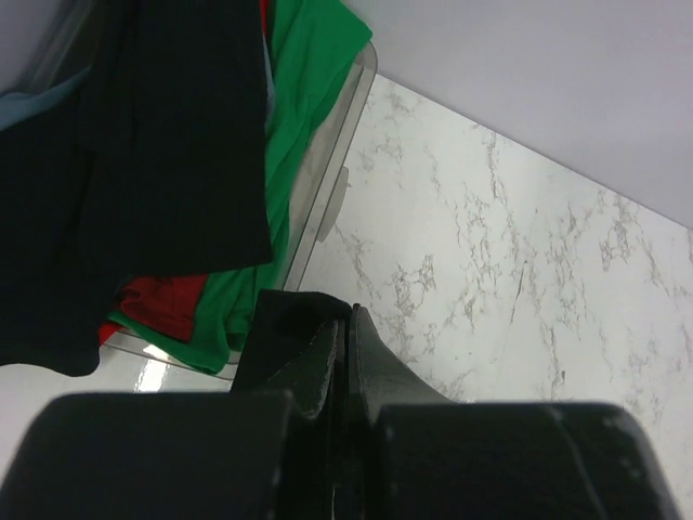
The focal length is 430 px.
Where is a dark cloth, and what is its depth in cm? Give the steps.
Pixel: (174, 102)
Edge pixels: (78, 138), (264, 138)
Span in pixels = 264 − 78 = 186 px
True span ≈ 17.9 cm
Distance from the camera = focal length × true span / span in pixels = 430 × 17.9 / 186 = 41.4 cm
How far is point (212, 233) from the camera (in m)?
0.461
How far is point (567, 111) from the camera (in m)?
0.560
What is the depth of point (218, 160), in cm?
44.6
